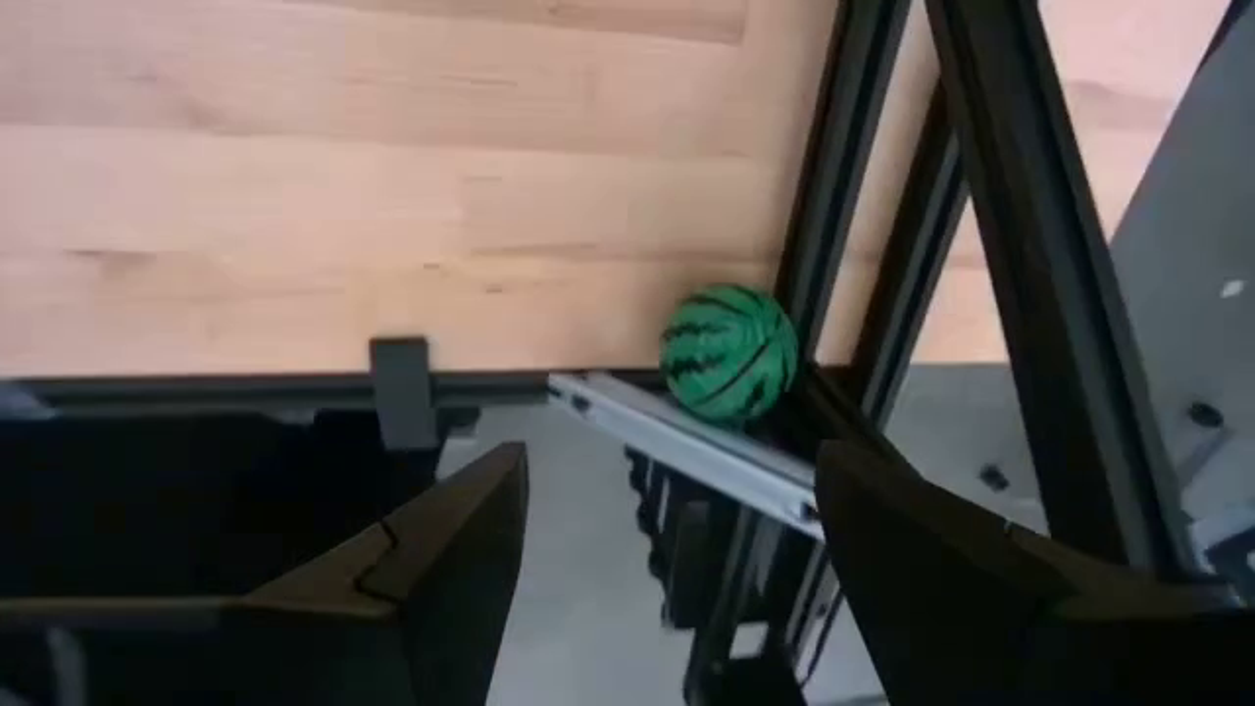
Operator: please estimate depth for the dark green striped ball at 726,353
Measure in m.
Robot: 0.263 meters
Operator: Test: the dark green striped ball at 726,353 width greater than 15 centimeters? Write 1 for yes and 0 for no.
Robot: 0
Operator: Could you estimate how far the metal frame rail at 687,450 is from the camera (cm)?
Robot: 28.1 centimeters
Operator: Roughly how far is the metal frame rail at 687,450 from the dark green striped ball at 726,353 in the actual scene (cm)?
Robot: 4.8 centimeters
